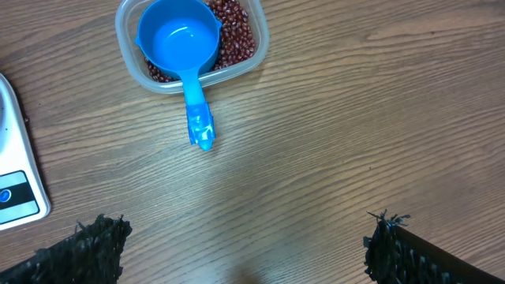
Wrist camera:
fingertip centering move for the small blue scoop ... left by 9.0 centimeters, up by 7.1 centimeters
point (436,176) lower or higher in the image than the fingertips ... higher
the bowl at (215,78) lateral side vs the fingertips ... left
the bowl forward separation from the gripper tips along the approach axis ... 21.8 centimeters
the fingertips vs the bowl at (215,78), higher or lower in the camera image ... lower
